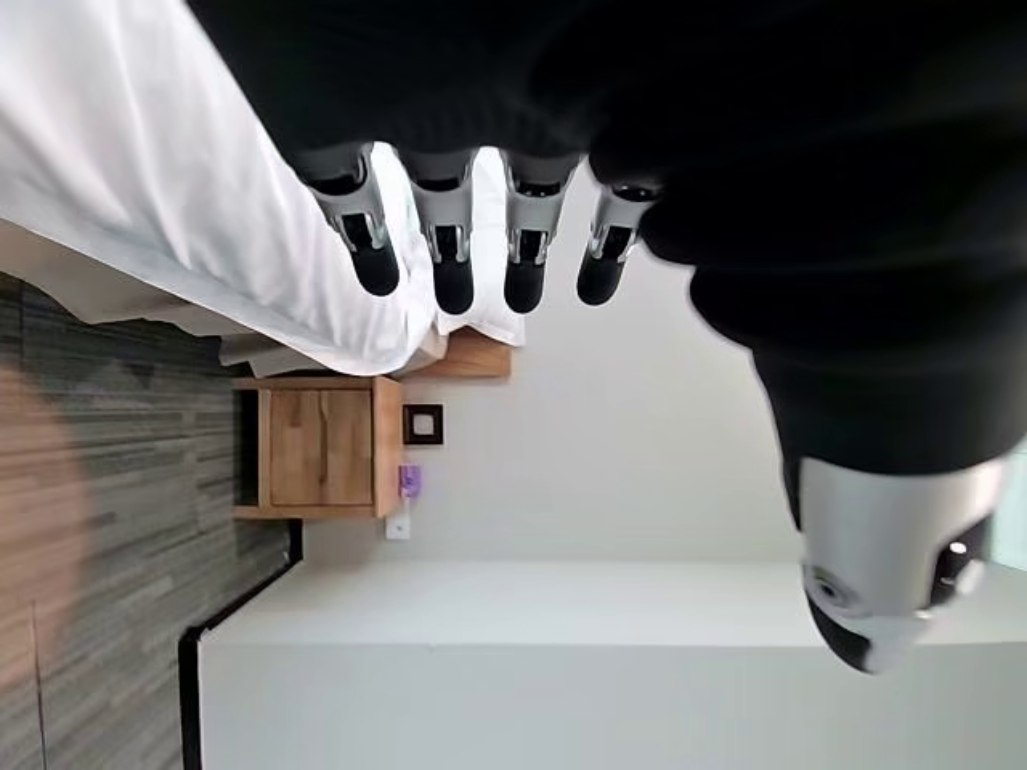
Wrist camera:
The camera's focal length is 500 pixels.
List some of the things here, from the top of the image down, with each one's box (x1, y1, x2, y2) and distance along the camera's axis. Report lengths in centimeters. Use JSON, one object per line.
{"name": "bed with white bedding", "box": [0, 0, 523, 375], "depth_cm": 30.9}
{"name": "wooden nightstand", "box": [234, 377, 403, 518], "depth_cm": 135.5}
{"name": "dark square picture frame", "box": [403, 404, 444, 446], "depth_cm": 166.4}
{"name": "purple object", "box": [400, 464, 422, 499], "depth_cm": 159.2}

